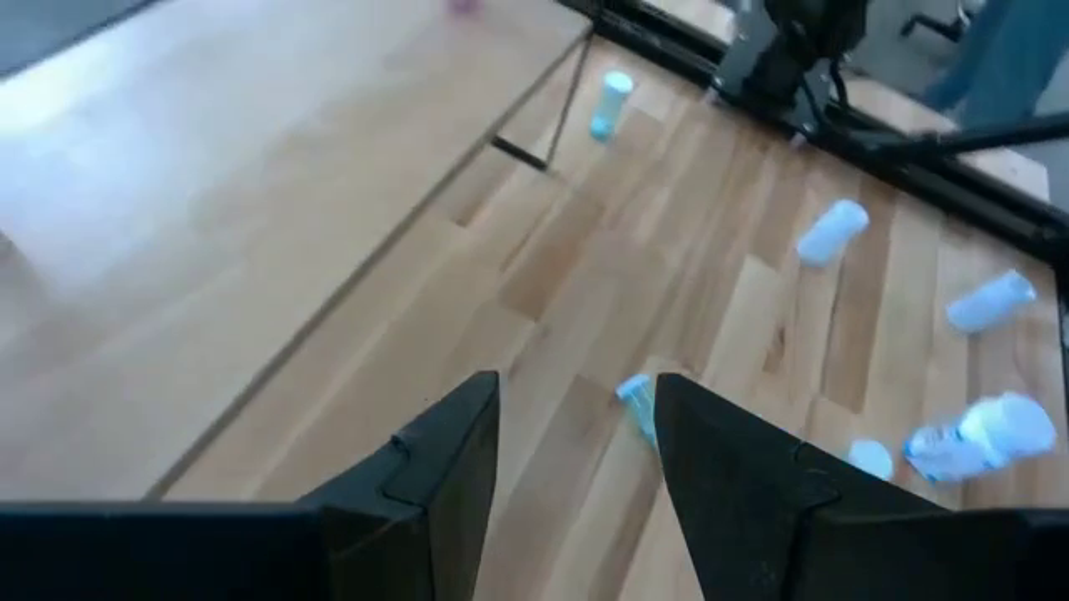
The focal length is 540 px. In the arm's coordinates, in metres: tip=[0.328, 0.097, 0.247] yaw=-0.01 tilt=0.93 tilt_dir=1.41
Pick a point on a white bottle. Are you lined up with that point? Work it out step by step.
White bottle: pixel (1004, 433)
Spot straight below the gripper: (471, 564)
Offset right in the picture ~ 0.348 m
Offset up in the picture ~ 0.079 m
Picture right, in the arm's axes = (cos(yaw), sin(yaw)) = (cos(-0.01), sin(-0.01)) = (1.000, -0.010)
Picture up, in the arm's axes = (-sin(yaw), cos(yaw)) = (0.010, 1.000)
Move = offset right * picture right + offset up * picture up = 0.348 * (1.000, -0.010) + 0.079 * (0.010, 1.000) = (0.349, 0.076) m
Target = tip + move = (0.328, 0.097) + (0.349, 0.076) = (0.677, 0.173) m
Distance to move = sqrt(0.349**2 + 0.076**2) = 0.357 m
Lined up (within 0.02 m)? 0.357 >= 0.02, so no
